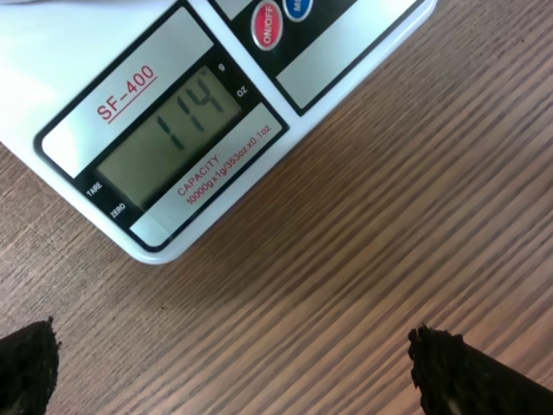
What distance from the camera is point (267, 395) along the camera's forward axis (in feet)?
0.569

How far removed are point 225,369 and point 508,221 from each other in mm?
147

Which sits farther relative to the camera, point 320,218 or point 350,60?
point 320,218

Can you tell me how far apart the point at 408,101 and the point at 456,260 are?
0.077m

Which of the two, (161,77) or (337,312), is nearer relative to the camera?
(161,77)

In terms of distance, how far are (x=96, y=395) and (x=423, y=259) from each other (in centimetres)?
15.6

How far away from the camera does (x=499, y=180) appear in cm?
18.2

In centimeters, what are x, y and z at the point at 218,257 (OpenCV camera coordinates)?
(-2.5, 2.1, 15.8)

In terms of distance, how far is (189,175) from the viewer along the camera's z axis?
5.22 inches

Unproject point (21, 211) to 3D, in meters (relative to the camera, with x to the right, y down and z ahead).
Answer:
(-0.097, 0.001, 0.138)

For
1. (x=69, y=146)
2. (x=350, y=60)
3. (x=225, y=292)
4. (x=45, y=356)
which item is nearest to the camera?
(x=45, y=356)

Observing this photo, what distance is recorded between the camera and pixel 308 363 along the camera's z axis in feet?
0.576

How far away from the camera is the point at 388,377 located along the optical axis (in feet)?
0.611

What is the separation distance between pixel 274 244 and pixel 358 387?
8.2 cm

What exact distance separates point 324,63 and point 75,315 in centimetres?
13.7

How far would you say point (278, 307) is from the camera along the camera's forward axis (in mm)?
168

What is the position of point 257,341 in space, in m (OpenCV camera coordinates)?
(-0.009, 0.059, 0.168)

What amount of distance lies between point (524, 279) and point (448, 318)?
1.67 inches

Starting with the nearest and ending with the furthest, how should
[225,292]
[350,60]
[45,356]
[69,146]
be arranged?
[45,356] < [69,146] < [350,60] < [225,292]

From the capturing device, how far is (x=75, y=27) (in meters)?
0.112

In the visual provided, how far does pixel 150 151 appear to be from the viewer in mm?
127

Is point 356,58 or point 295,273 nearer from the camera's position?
point 356,58

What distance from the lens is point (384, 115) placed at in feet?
0.539
